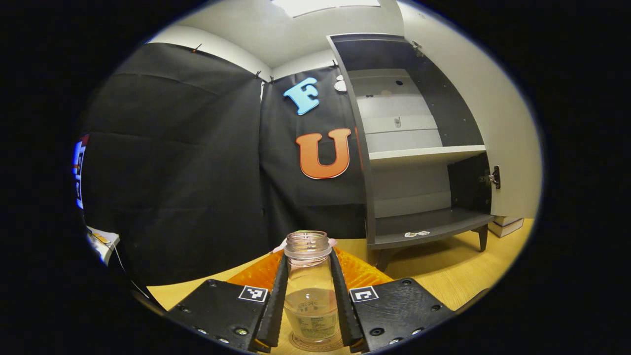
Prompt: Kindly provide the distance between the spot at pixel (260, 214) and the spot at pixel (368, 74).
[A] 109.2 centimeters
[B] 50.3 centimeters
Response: A

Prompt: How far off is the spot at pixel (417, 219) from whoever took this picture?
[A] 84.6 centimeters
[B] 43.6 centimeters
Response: B

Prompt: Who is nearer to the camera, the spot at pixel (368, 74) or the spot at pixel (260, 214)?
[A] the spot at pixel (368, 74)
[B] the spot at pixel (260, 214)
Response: A

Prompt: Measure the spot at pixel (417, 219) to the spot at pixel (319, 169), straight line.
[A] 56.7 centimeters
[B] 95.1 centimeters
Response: A

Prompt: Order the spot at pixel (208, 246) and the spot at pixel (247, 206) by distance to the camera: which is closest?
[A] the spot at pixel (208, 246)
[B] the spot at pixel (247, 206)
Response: A

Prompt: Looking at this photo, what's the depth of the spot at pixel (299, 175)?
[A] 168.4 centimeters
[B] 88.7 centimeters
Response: B

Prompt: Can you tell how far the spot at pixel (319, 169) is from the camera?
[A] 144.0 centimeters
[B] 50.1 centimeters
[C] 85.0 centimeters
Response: C

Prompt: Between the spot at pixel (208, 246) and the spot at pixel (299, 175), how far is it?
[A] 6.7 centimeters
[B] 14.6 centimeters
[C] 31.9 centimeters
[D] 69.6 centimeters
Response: D

